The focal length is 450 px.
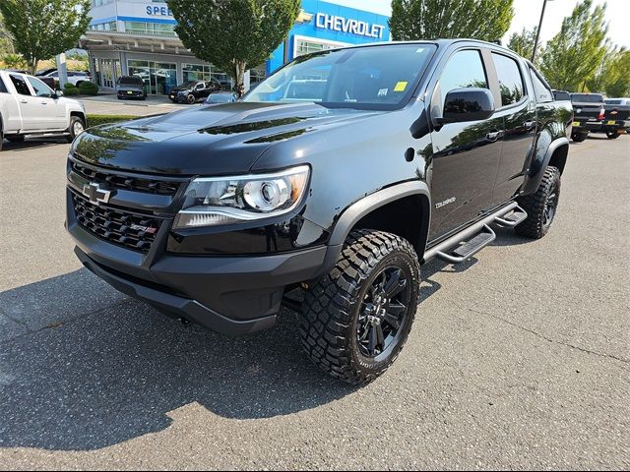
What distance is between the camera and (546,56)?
32188 millimetres

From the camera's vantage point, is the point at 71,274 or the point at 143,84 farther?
the point at 143,84

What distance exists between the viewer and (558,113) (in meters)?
4.94

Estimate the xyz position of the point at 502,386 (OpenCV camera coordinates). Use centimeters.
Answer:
(106, 85, 253)

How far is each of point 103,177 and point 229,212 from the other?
0.82m

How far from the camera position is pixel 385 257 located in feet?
7.61

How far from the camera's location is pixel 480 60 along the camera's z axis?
140 inches

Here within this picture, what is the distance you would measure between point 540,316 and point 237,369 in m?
2.29

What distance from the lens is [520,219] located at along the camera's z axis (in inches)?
175

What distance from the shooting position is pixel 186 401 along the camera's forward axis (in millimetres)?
2330

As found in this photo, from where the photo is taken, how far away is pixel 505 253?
4742 millimetres

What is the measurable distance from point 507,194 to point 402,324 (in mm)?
2173

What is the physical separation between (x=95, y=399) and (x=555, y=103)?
204 inches

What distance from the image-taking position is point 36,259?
4074mm

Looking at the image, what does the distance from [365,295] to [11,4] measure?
23.7 m

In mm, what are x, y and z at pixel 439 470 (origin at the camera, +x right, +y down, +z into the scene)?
(544, 1025, 1958)

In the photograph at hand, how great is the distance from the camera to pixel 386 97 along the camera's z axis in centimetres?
282

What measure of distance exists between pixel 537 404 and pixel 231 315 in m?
1.70

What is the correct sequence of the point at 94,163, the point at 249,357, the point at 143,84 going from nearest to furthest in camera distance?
the point at 94,163 → the point at 249,357 → the point at 143,84

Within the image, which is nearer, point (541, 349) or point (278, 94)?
point (541, 349)

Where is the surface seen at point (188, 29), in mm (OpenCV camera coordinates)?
(-4763, -7802, 16891)

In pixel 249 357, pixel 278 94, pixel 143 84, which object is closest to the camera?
pixel 249 357
